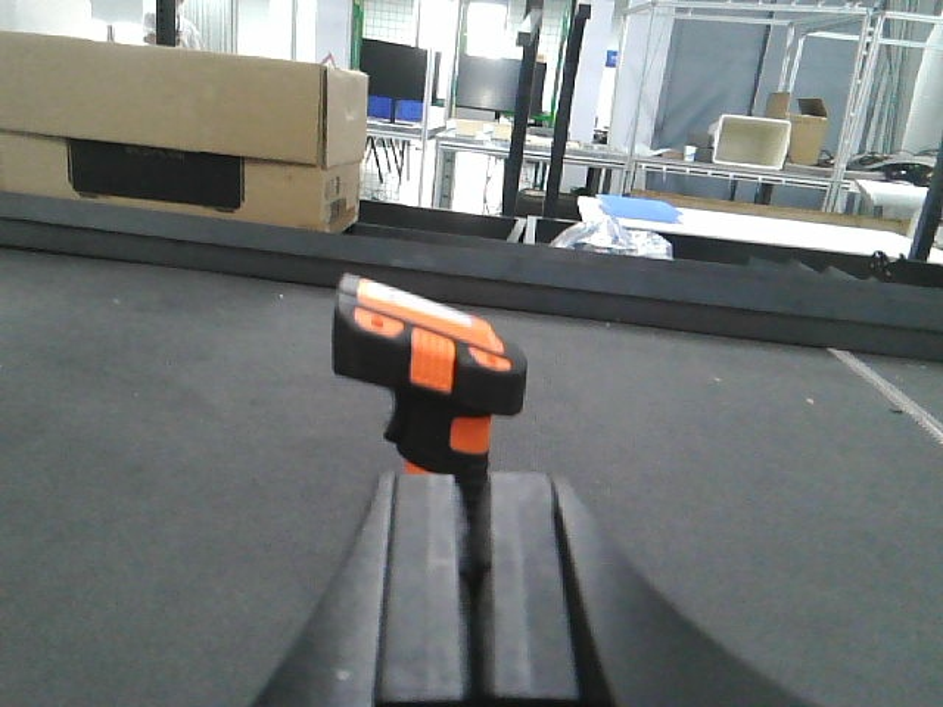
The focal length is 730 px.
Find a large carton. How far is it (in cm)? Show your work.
Pixel: (227, 136)
Endpoints: (169, 209), (186, 52)
Apparent size = √((186 - 169)² + (209 - 52)²) = 158 px
True size ≈ 21.6 cm
Distance from the camera = focal length · true size / apparent size = 730 · 21.6 / 158 = 99.8 cm
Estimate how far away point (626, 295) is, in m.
0.98
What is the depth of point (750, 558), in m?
0.49
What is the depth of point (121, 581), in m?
0.42
